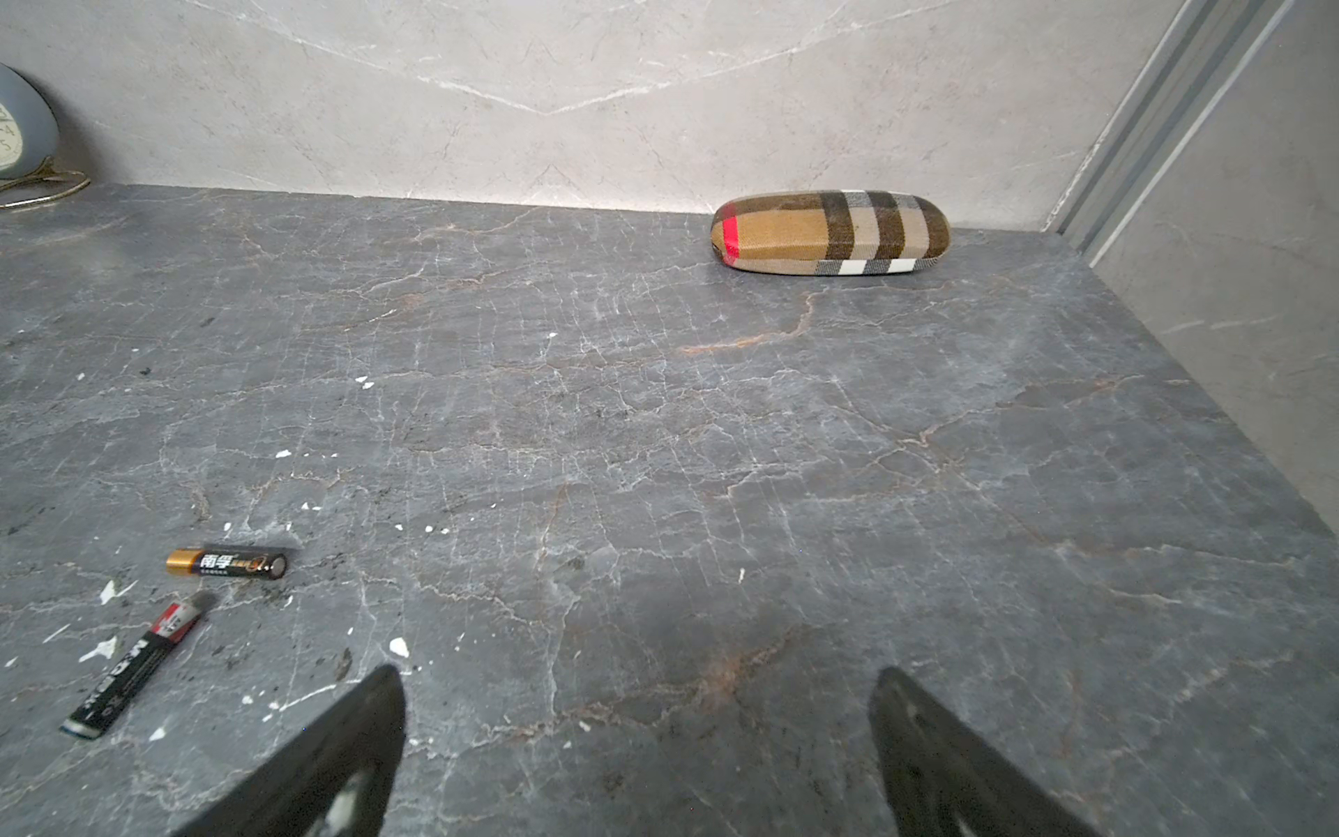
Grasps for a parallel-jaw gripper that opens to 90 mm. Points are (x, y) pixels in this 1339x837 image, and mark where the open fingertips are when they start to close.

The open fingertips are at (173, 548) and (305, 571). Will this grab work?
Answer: Yes

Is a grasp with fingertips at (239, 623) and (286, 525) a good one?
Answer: Yes

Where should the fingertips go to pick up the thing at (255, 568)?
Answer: [[234, 607], [287, 541]]

